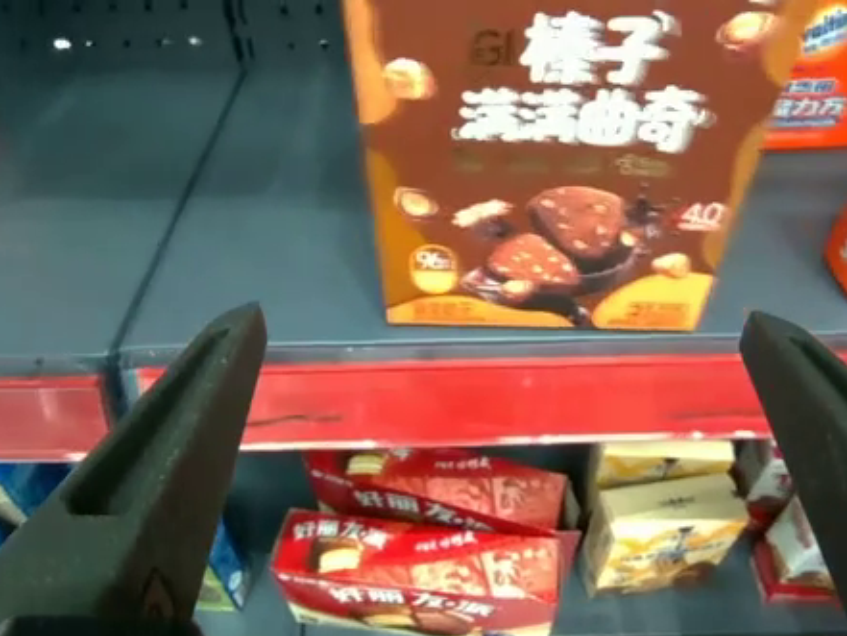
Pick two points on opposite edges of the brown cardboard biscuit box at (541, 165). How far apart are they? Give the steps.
Actual size: about 13.5 cm
Edges: (365, 165), (755, 165)
Size in the image = 755 - 365 = 390 px
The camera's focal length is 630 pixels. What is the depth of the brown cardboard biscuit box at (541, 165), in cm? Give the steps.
Depth = focal length * actual size / size in the image = 630 * 13.5 / 390 = 21.8 cm
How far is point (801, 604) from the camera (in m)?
0.596
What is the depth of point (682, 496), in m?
0.533
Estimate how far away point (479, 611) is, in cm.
53.1
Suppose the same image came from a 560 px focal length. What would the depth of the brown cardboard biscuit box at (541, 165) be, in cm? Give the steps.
Depth = focal length * actual size / size in the image = 560 * 13.5 / 390 = 19.4 cm
